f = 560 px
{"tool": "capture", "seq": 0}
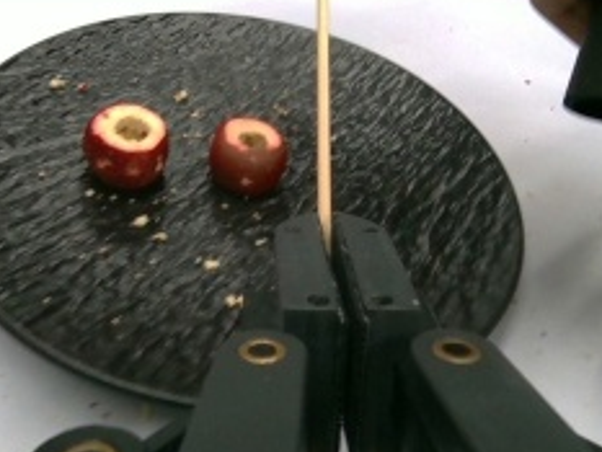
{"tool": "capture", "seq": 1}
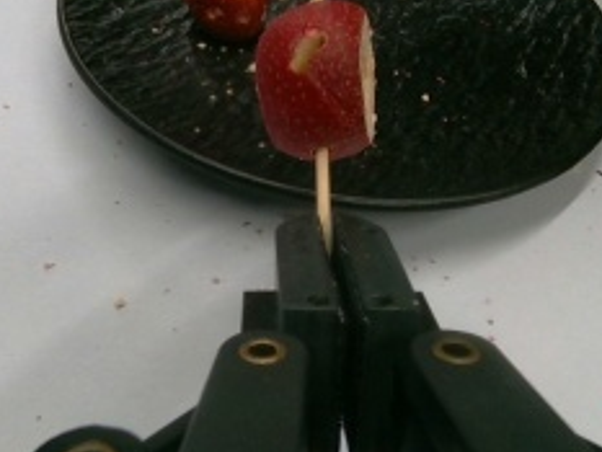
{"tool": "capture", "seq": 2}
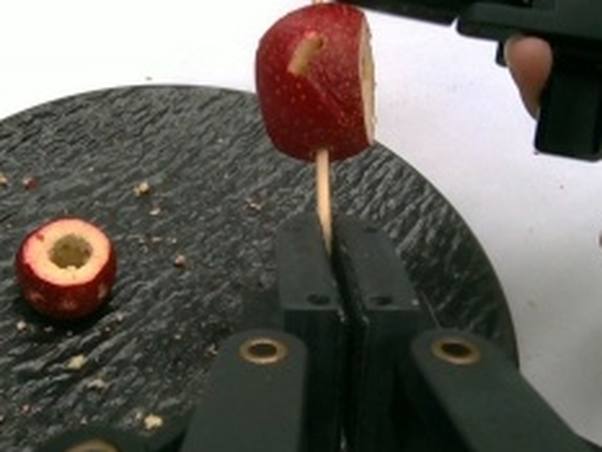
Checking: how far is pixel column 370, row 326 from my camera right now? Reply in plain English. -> The depth of pixel column 370, row 326 is 0.076 metres.
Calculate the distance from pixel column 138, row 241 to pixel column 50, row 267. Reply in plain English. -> Measured point to point, pixel column 138, row 241 and pixel column 50, row 267 are 0.042 metres apart.
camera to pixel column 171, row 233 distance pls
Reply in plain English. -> Pixel column 171, row 233 has a depth from the camera of 0.206 metres.
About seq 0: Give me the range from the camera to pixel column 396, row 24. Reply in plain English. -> Pixel column 396, row 24 appears at a camera distance of 0.361 metres.
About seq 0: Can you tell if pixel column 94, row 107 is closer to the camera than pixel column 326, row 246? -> No
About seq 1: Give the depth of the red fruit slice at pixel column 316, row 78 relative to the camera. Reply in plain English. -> Relative to the camera, the red fruit slice at pixel column 316, row 78 sits at a depth of 0.089 metres.
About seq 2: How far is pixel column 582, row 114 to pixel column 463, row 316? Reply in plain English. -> The direct distance between pixel column 582, row 114 and pixel column 463, row 316 works out to 0.074 metres.
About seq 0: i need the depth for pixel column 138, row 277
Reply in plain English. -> Relative to the camera, pixel column 138, row 277 sits at a depth of 0.169 metres.
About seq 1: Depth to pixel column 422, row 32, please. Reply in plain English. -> From the lens, pixel column 422, row 32 is about 0.229 metres away.
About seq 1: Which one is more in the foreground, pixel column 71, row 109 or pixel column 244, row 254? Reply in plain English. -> Of pixel column 244, row 254 and pixel column 71, row 109, the one nearer the lens is pixel column 244, row 254.
